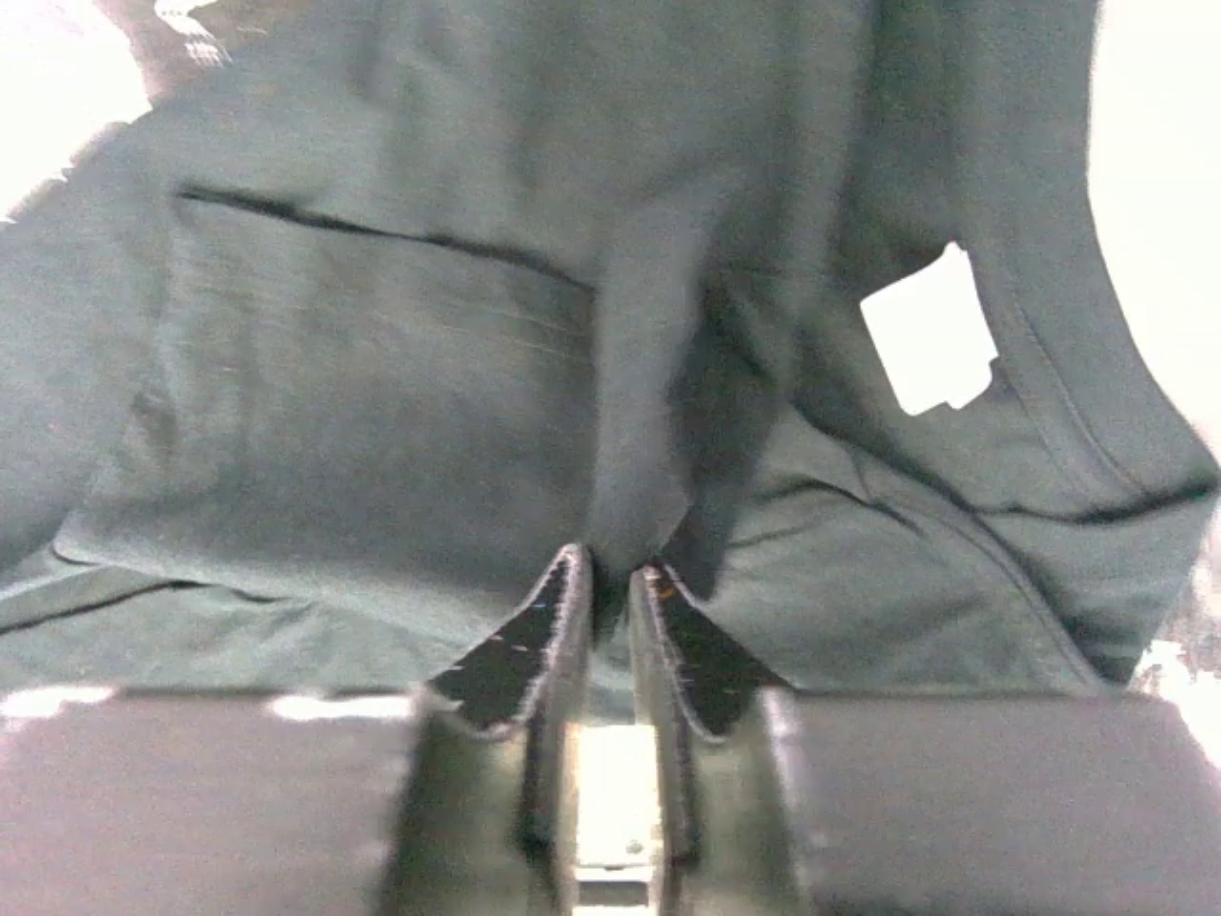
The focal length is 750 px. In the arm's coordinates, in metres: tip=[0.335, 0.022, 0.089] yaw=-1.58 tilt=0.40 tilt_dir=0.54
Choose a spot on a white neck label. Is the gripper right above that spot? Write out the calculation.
White neck label: at (931, 331)
Spot straight below the gripper: (609, 563)
Offset right in the picture ≈ 0.066 m
Offset up in the picture ≈ 0.028 m
Picture right, in the arm's axes = (cos(yaw), sin(yaw)) = (cos(-1.58), sin(-1.58)) = (-0.009, -1.000)
Picture up, in the arm's axes = (-sin(yaw), cos(yaw)) = (1.000, -0.009)
Move = offset right × picture right + offset up × picture up = 0.066 × (-0.009, -1.000) + 0.028 × (1.000, -0.009) = (0.027, -0.066) m
Goal = tip + move = (0.335, 0.022) + (0.027, -0.066) = (0.362, -0.044) m
Distance to move = √(0.027² + (-0.066)²) = 0.071 m
Lined up (within 0.02 m)? 0.071 ≥ 0.02, so no
